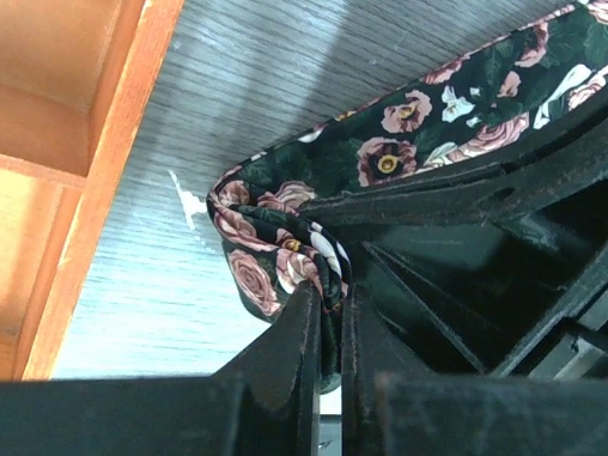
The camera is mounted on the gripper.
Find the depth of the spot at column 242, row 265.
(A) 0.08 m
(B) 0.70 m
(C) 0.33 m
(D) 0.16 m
(D)
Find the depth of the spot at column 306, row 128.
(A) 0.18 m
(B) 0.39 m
(A)
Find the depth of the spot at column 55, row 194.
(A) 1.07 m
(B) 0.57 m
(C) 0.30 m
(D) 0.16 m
(D)
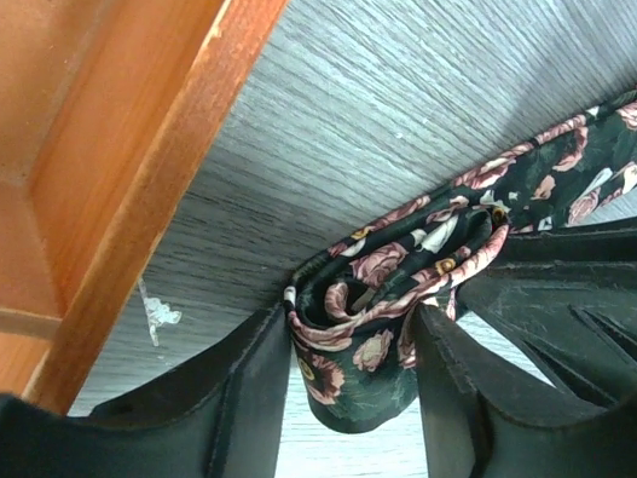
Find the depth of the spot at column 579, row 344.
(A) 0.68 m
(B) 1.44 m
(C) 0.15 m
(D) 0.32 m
(C)
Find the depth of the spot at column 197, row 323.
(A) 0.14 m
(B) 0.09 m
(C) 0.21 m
(A)
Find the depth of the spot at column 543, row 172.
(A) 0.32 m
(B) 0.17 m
(B)
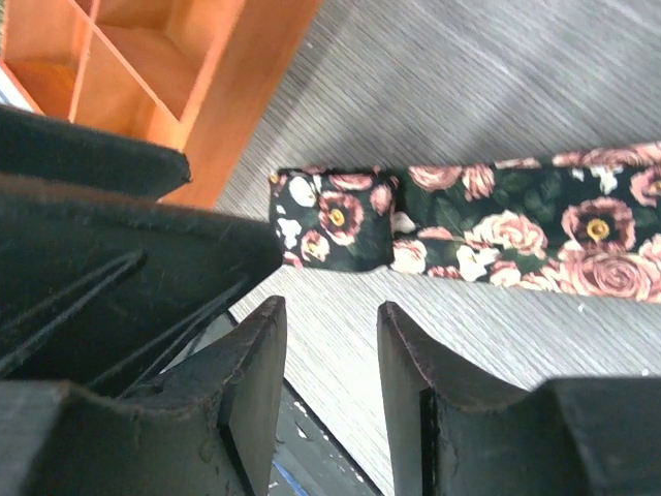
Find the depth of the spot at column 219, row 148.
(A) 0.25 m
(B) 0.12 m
(A)
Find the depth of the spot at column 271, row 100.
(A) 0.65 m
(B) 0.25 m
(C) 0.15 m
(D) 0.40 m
(B)
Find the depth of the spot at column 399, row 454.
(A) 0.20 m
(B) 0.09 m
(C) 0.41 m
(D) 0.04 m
(B)
